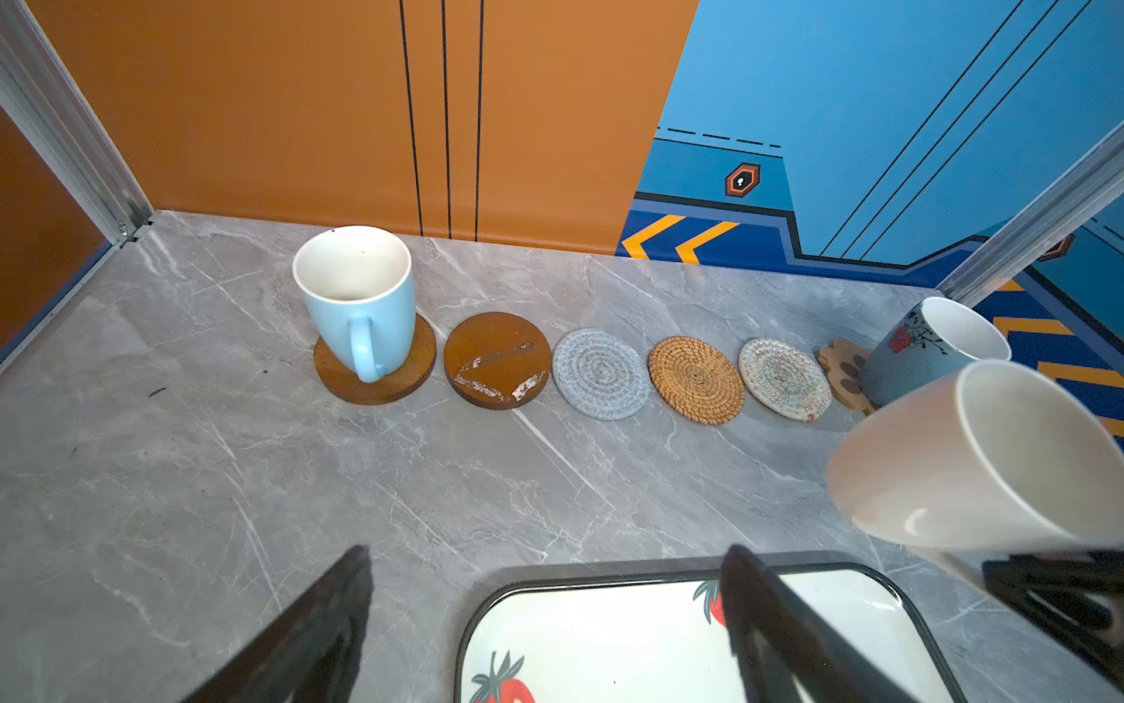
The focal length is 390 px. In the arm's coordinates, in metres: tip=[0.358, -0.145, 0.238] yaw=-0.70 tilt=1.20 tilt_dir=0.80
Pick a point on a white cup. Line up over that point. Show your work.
White cup: at (973, 456)
Spot straight below the gripper: (482, 665)
Error right in the picture ~ 0.196 m
Error up in the picture ~ 0.054 m
Picture right, in the arm's axes = (cos(yaw), sin(yaw)) = (cos(-0.70), sin(-0.70)) = (0.765, -0.644)
Picture up, in the arm's axes = (-sin(yaw), cos(yaw)) = (0.644, 0.765)
Move = error right * picture right + error up * picture up = 0.196 * (0.765, -0.644) + 0.054 * (0.644, 0.765) = (0.185, -0.085) m
New position = tip + move = (0.358, -0.145) + (0.185, -0.085) = (0.543, -0.230) m
Distance to move = sqrt(0.185**2 + (-0.085)**2) = 0.204 m
Lined up already (within 0.02 m)? 0.204 >= 0.02, so no
